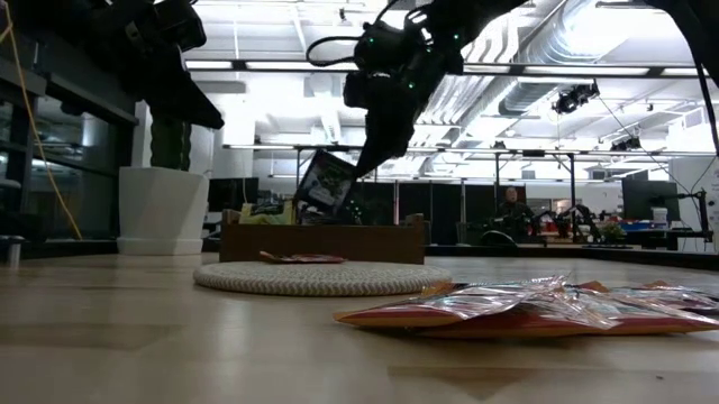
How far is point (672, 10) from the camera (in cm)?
43.6
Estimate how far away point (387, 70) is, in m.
0.53
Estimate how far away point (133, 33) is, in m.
0.32
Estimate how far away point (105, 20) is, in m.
0.29
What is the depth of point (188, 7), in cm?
38.6
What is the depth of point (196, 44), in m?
0.43
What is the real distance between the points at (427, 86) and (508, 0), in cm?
15.2
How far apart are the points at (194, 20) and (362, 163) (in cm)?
25.1
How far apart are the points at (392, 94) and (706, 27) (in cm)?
34.7
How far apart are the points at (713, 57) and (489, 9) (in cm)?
25.3
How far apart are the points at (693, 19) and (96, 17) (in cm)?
60.0
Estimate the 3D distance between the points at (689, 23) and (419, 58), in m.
0.31
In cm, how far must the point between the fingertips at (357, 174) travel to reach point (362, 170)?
1.0
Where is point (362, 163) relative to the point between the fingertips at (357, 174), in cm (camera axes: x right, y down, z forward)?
0.6, -1.5, -0.6
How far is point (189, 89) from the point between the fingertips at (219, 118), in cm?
4.0
